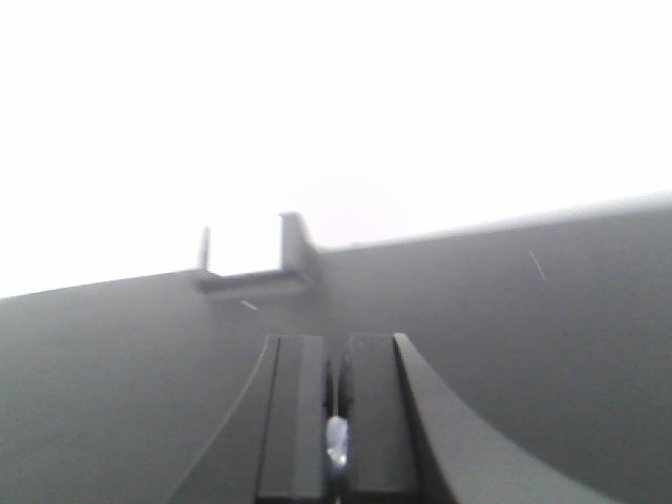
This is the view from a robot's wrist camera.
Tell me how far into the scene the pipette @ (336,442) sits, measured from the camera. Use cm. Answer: 8.6
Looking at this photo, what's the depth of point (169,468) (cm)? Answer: 42.7
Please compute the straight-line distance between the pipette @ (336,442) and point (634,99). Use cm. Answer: 68.7
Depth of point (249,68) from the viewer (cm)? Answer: 65.1
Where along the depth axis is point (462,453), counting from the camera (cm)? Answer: 7.5
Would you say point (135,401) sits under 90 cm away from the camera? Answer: yes
